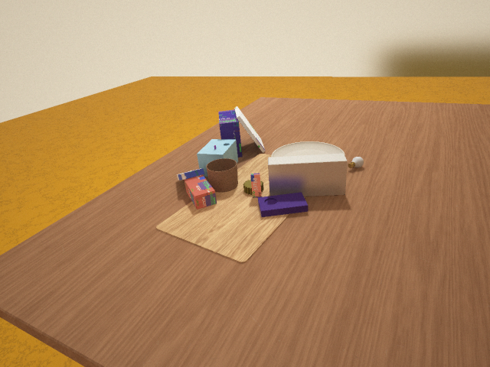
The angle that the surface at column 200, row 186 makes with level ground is 0°.
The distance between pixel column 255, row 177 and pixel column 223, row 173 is 7.3 cm.
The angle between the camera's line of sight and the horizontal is 28°.
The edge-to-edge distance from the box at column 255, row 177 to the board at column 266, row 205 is 2.2 cm.
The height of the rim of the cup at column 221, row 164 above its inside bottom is 4.9 cm.
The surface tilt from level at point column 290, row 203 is 2°.
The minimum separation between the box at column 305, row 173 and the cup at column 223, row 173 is 7.2 cm.
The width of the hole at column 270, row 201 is 2.5 cm.
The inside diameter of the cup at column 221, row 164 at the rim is 6.4 cm.
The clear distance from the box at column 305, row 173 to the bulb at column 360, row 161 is 7.7 cm.
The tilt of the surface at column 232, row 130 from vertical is 0°.
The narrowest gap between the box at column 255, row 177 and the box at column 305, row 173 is 1.7 cm.
